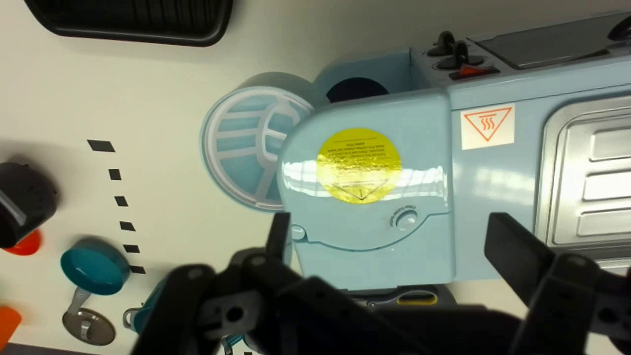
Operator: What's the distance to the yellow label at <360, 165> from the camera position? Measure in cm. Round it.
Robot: 28 cm
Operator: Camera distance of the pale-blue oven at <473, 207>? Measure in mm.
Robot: 290 mm
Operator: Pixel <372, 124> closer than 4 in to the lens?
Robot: No
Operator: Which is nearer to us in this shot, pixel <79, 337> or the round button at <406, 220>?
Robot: The round button at <406, 220>
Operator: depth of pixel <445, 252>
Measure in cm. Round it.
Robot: 31 cm
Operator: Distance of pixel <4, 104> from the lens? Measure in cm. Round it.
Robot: 54 cm
